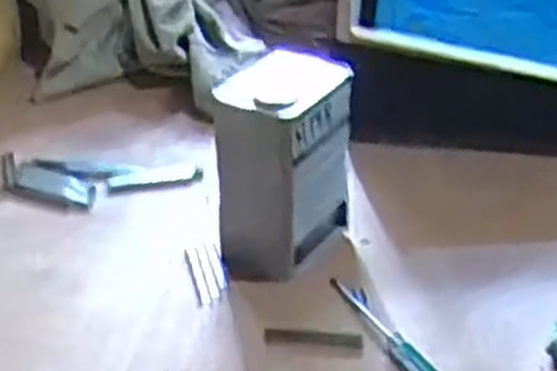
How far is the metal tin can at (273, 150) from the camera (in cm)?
109.1
